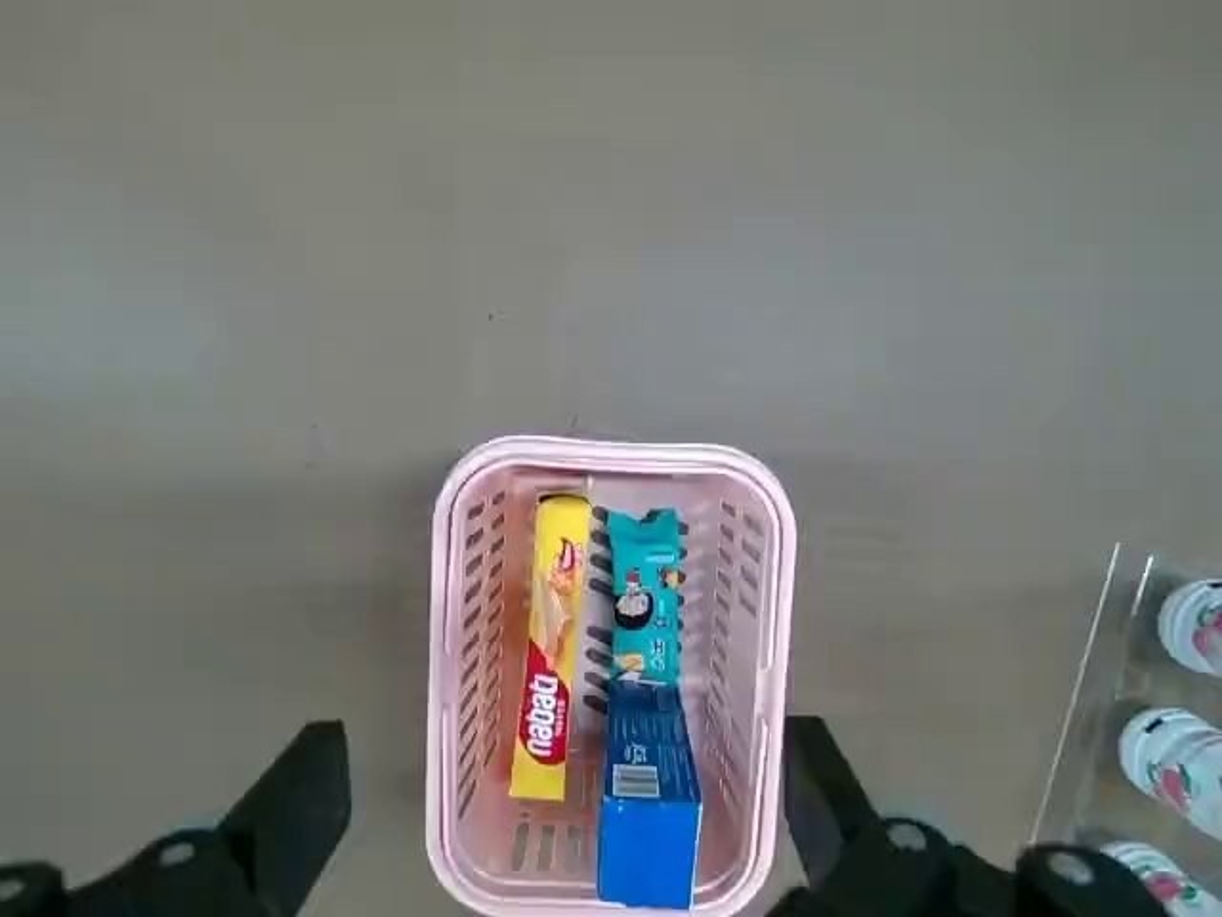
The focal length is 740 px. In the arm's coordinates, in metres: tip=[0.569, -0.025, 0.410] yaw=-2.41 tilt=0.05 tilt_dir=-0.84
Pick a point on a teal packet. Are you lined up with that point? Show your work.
Teal packet: pixel (642, 543)
Spot straight below the gripper: (604, 502)
Gap right in the picture ≈ 0.027 m
Gap up in the picture ≈ -0.027 m
Picture right, in the arm's axes = (cos(yaw), sin(yaw)) = (cos(-2.41), sin(-2.41)) = (-0.744, -0.668)
Picture up, in the arm's axes = (-sin(yaw), cos(yaw)) = (0.668, -0.744)
Move = gap right × picture right + gap up × picture up = 0.027 × (-0.744, -0.668) + (-0.027) × (0.668, -0.744) = (-0.038, 0.002) m
Goal = tip + move = (0.569, -0.025) + (-0.038, 0.002) = (0.531, -0.023) m
Distance to move = √((-0.038)² + 0.002²) = 0.038 m
Lined up (within 0.02 m)? 0.038 ≥ 0.02, so no
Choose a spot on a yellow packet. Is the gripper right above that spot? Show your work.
Yellow packet: pixel (562, 520)
Spot straight below the gripper: (604, 502)
Gap right in the picture ≈ -0.025 m
Gap up in the picture ≈ -0.001 m
Picture right, in the arm's axes = (cos(yaw), sin(yaw)) = (cos(-2.41), sin(-2.41)) = (-0.744, -0.668)
Picture up, in the arm's axes = (-sin(yaw), cos(yaw)) = (0.668, -0.744)
Move = gap right × picture right + gap up × picture up = -0.025 × (-0.744, -0.668) + (-0.001) × (0.668, -0.744) = (0.018, 0.017) m
Goal = tip + move = (0.569, -0.025) + (0.018, 0.017) = (0.587, -0.008) m
Distance to move = √(0.018² + 0.017²) = 0.025 m
Lined up (within 0.02 m)? 0.025 ≥ 0.02, so no
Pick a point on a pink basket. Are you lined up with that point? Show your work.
Pink basket: pixel (506, 854)
Spot straight below the gripper: (604, 502)
Gap right in the picture ≈ -0.061 m
Gap up in the picture ≈ -0.207 m
Picture right, in the arm's axes = (cos(yaw), sin(yaw)) = (cos(-2.41), sin(-2.41)) = (-0.744, -0.668)
Picture up, in the arm's axes = (-sin(yaw), cos(yaw)) = (0.668, -0.744)
Move = gap right × picture right + gap up × picture up = -0.061 × (-0.744, -0.668) + (-0.207) × (0.668, -0.744) = (-0.093, 0.195) m
Goal = tip + move = (0.569, -0.025) + (-0.093, 0.195) = (0.476, 0.170) m
Distance to move = √((-0.093)² + 0.195²) = 0.216 m
Lined up (within 0.02 m)? 0.216 ≥ 0.02, so no
